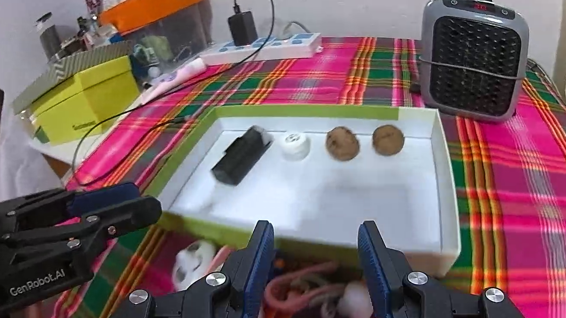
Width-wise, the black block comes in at 32 millimetres.
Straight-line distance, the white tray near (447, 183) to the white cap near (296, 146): 134 millimetres.
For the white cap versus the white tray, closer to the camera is the white tray.
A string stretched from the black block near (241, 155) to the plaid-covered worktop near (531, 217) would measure 268 millimetres.
